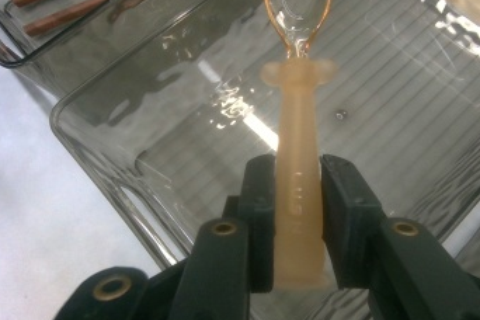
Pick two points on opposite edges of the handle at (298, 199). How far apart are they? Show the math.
Real size ≈ 6.3 cm
Endpoints: (298, 58), (298, 287)
Size in the image = 287 − 58 = 229 px
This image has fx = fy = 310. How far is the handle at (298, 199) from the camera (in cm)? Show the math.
Distance from the camera = focal length × real size / size in the image = 310 × 6.3 / 229 = 8.5 cm
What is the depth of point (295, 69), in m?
0.087
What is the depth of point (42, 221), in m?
0.200
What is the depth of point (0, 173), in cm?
21.1
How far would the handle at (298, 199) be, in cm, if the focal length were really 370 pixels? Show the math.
Distance from the camera = focal length × real size / size in the image = 370 × 6.3 / 229 = 10.2 cm
